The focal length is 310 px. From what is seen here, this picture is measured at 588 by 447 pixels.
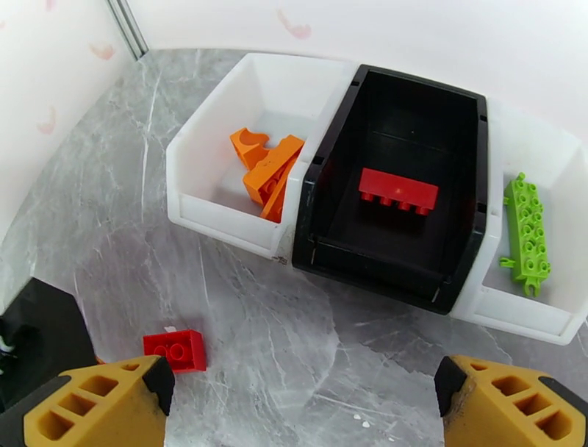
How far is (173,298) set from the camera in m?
0.252

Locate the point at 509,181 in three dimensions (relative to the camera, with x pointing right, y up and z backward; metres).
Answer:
(0.215, 0.045, -0.259)

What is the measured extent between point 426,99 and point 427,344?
0.675ft

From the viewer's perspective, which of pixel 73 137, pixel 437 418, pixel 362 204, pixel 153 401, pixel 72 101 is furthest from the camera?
pixel 72 101

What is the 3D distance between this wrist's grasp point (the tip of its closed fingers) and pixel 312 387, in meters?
0.135

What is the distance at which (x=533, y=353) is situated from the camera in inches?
7.17

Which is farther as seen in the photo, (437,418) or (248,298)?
(248,298)

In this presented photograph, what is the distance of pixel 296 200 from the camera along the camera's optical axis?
0.201 meters

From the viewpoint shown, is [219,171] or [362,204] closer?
[362,204]

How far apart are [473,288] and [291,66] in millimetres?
252

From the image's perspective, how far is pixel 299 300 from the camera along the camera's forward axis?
239 mm

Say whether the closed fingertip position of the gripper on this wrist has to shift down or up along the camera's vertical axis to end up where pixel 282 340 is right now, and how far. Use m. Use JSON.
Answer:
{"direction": "down", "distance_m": 0.039}

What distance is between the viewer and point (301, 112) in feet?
1.063

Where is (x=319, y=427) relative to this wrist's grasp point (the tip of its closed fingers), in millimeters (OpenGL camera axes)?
(11, -99, -99)

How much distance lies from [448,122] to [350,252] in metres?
0.161

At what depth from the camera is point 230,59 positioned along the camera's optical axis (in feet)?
1.395

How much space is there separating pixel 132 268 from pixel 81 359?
0.197 m

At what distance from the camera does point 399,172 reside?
28.0cm

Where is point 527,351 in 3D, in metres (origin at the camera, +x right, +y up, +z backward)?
(0.190, -0.106, -0.185)

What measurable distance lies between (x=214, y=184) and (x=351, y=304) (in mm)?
172

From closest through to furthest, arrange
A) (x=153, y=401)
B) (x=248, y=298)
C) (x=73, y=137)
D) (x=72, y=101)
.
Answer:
(x=153, y=401) → (x=248, y=298) → (x=73, y=137) → (x=72, y=101)

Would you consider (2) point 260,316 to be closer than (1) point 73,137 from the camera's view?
Yes

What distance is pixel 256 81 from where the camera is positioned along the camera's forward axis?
0.301 metres

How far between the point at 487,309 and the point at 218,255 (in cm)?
22.3

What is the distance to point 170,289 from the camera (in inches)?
10.12

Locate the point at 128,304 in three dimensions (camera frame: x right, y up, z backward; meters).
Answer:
(-0.166, -0.076, -0.255)

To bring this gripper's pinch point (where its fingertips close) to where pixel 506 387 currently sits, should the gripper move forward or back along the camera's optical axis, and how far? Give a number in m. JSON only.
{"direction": "back", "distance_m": 0.022}
